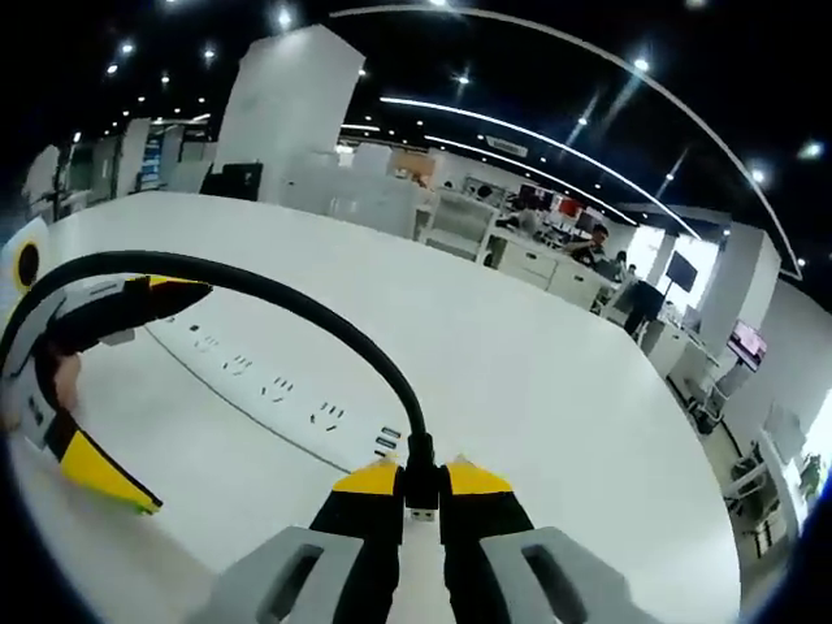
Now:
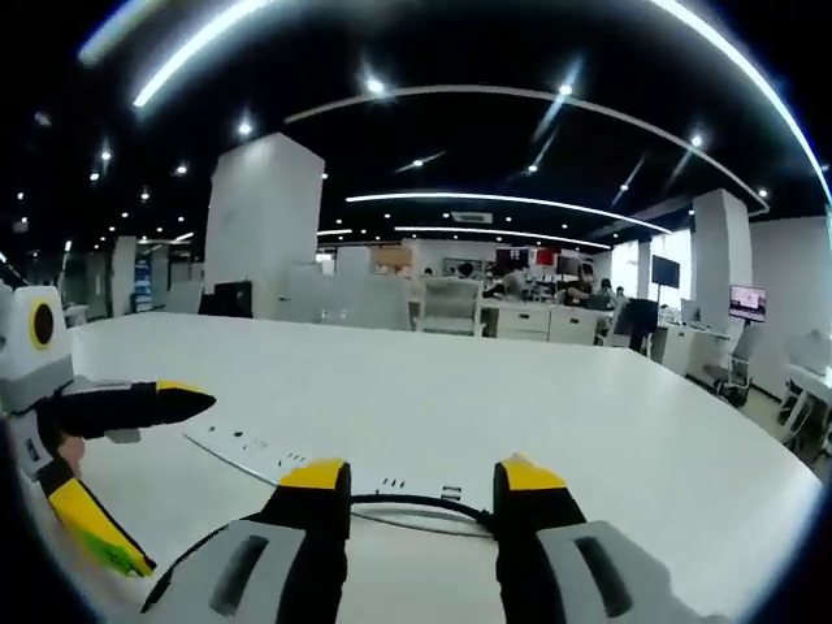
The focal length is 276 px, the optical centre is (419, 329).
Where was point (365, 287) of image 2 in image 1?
[375, 187]
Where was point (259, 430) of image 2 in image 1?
[216, 328]
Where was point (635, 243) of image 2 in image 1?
[661, 231]
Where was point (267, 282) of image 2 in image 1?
[278, 166]
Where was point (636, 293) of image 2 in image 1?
[646, 277]
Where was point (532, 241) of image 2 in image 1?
[560, 188]
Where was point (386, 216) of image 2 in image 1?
[418, 123]
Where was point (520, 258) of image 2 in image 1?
[544, 199]
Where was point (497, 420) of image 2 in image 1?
[466, 362]
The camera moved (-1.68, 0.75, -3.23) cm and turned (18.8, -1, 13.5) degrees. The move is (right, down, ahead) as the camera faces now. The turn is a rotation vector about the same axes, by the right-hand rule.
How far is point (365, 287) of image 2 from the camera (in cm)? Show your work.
Same point in image 1: (375, 187)
Lens distortion: too large to triangulate
Depth by eye ≈ 102.9 cm
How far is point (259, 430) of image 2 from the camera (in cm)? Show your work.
Same point in image 1: (216, 328)
Lens distortion: too large to triangulate
Depth by eye ≈ 22.7 cm
